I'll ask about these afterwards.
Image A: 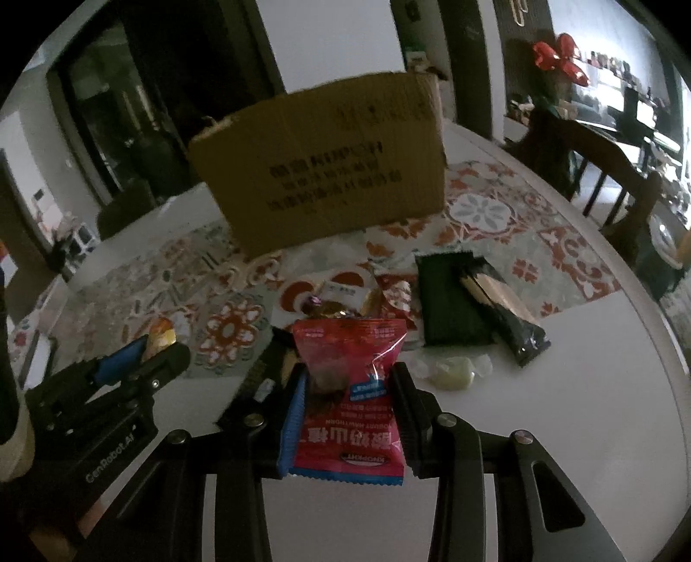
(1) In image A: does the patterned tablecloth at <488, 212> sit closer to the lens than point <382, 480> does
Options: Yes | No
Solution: No
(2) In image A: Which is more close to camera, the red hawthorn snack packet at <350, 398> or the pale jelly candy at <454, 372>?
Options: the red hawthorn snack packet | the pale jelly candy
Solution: the red hawthorn snack packet
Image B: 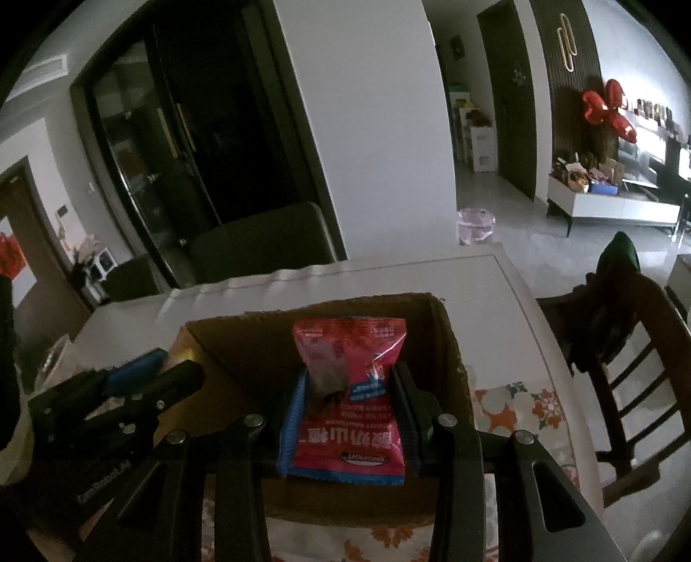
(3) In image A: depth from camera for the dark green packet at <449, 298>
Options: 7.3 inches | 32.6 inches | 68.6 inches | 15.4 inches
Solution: 7.3 inches
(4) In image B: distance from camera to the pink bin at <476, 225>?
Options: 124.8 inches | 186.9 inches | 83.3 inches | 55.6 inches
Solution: 55.6 inches
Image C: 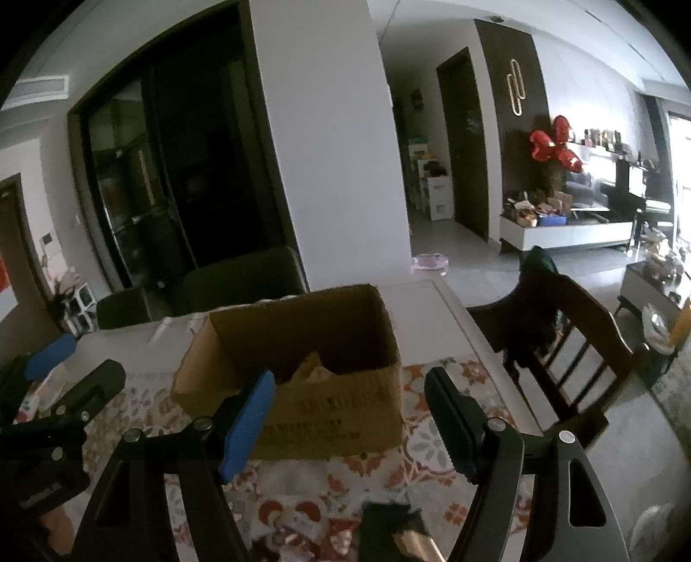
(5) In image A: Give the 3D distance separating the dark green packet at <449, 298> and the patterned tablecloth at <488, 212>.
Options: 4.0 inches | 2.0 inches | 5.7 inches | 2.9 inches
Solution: 5.7 inches
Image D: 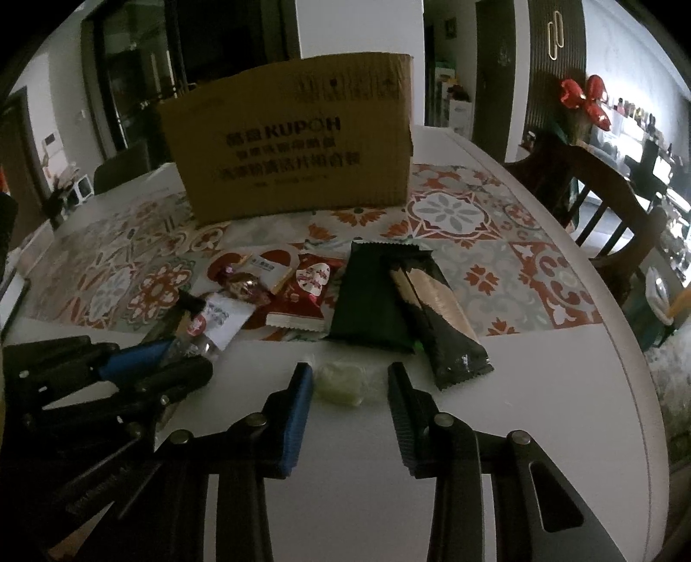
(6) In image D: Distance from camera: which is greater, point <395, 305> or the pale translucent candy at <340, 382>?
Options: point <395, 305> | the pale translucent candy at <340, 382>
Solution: point <395, 305>
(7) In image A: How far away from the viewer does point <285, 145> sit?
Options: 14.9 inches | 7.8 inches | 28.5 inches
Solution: 7.8 inches
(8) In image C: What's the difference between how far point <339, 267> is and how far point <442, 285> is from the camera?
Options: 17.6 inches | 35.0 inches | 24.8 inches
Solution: 35.0 inches
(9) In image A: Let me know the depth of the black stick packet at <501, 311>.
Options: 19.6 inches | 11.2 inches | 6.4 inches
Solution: 6.4 inches
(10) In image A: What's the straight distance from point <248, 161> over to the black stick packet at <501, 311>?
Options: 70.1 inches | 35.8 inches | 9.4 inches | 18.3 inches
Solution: 9.4 inches
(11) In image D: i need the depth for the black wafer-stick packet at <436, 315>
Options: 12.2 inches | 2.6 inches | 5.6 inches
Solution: 5.6 inches
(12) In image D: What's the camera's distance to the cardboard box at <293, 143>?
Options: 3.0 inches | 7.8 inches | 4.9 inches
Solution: 7.8 inches
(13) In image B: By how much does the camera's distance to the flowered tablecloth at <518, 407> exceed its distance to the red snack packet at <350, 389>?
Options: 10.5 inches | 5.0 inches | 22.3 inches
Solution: 5.0 inches
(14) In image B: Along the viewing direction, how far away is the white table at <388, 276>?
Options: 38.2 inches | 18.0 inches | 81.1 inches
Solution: 18.0 inches
